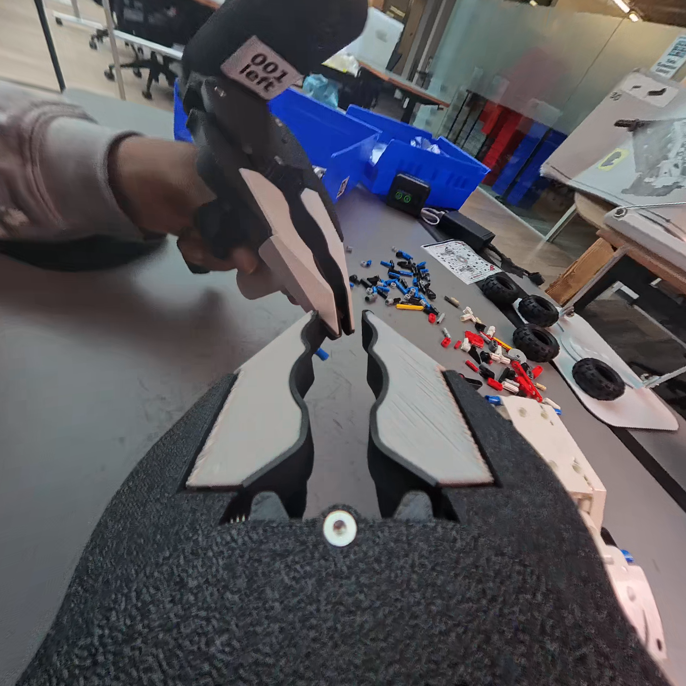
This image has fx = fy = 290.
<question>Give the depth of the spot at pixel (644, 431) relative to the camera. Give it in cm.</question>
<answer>I'd estimate 34.9 centimetres.</answer>
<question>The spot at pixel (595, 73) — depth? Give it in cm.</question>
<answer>Around 309.2 centimetres.</answer>
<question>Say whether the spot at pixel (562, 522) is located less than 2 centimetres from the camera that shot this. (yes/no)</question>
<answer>no</answer>
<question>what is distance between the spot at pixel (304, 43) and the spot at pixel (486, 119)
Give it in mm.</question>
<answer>Somewhere around 5719 millimetres.</answer>
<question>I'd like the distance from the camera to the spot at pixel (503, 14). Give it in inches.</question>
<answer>It's 152.9 inches away.</answer>
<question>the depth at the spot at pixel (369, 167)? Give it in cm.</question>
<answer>Somewhere near 56.9 centimetres.</answer>
